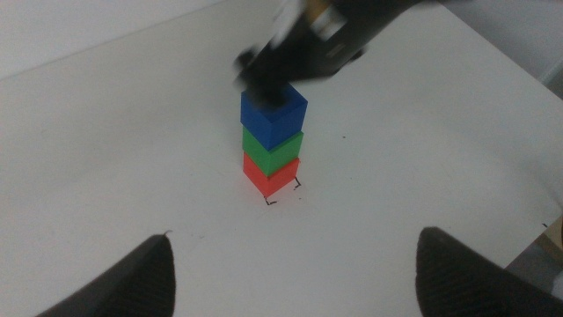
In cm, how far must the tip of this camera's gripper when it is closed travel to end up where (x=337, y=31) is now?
17.8

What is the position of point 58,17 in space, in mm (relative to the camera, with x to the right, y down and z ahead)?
(-320, -202, 563)

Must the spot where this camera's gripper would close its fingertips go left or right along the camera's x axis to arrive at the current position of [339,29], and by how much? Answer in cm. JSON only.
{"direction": "right", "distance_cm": 3.0}

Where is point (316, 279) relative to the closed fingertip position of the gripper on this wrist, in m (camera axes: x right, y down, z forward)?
(0.032, 0.109, 0.344)

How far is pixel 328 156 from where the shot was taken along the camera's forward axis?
553mm

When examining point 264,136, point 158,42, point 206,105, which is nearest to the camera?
point 264,136

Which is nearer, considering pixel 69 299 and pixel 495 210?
pixel 69 299

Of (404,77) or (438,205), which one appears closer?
(438,205)

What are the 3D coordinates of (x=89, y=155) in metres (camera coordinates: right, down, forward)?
(-0.256, -0.007, 0.521)

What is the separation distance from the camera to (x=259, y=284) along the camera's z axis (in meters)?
0.454

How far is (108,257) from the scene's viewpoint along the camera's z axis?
0.455 metres

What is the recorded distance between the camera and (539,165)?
0.575 metres

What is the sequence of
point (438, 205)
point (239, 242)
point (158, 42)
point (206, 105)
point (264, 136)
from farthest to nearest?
point (158, 42) → point (206, 105) → point (438, 205) → point (239, 242) → point (264, 136)

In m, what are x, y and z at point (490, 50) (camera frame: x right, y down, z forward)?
(0.355, -0.191, 0.694)

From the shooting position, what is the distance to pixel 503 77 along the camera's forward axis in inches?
26.10

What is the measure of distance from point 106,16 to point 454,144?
0.552 metres

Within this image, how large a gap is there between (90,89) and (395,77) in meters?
0.464

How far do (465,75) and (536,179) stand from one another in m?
0.200

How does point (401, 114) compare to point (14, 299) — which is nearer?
point (14, 299)

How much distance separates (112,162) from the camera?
1.702ft

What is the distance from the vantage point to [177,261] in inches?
18.08

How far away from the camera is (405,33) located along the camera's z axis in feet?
2.286

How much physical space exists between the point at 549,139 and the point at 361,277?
0.376 meters

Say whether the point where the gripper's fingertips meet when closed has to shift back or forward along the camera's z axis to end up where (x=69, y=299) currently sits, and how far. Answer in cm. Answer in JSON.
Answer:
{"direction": "back", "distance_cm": 3.7}

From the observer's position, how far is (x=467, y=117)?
2.006ft

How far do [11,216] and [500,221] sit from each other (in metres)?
0.606

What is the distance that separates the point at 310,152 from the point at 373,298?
205 millimetres
